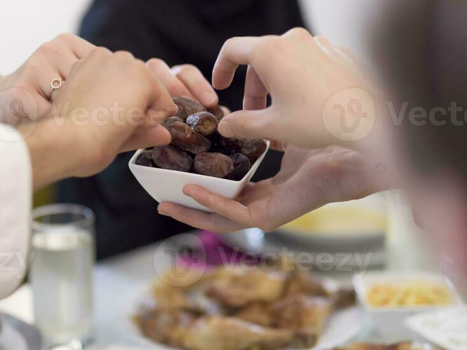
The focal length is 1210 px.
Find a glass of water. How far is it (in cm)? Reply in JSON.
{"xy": [64, 277], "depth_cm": 136.5}
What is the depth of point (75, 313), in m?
1.353
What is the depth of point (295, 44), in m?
1.076
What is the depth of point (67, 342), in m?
1.351
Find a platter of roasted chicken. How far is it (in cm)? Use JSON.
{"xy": [246, 313], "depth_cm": 138.1}
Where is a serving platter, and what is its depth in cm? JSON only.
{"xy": [326, 340], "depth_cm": 132.8}
